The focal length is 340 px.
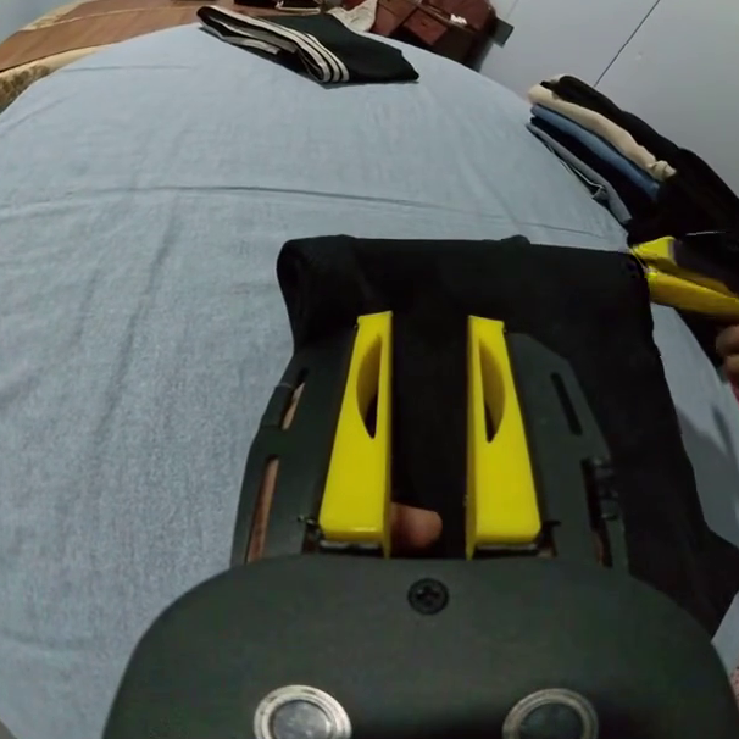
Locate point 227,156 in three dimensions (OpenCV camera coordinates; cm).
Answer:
(-13.0, -17.6, 24.9)

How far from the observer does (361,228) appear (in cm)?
25.6

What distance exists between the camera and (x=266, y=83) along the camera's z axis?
12.77 inches

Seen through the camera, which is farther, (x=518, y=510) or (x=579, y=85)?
(x=579, y=85)

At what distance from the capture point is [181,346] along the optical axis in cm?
17.7

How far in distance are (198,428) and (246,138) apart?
263 millimetres

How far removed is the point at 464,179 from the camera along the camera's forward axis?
0.340m

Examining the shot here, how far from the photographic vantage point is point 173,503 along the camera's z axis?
0.145 m

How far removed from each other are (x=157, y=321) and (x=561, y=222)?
45.0 cm

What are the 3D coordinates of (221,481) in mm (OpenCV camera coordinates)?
(-72, 54, 156)

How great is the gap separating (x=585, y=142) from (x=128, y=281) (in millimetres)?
680

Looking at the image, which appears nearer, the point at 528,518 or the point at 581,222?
the point at 528,518

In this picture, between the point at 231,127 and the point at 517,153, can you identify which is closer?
the point at 231,127

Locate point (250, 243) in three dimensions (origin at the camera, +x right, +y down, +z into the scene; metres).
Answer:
(-0.083, -0.083, 0.219)

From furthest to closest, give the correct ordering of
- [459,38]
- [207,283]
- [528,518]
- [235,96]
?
[459,38] > [235,96] > [207,283] > [528,518]

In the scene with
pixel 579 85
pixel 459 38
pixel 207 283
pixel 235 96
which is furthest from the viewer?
pixel 459 38

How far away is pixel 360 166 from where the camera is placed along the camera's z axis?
29.3 cm

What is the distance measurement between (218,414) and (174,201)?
16.3cm

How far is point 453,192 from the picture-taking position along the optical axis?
1.053 ft

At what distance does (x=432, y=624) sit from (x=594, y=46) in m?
1.270

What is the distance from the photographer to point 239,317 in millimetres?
195

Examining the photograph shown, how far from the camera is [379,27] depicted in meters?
1.075

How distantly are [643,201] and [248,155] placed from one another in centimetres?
57.6
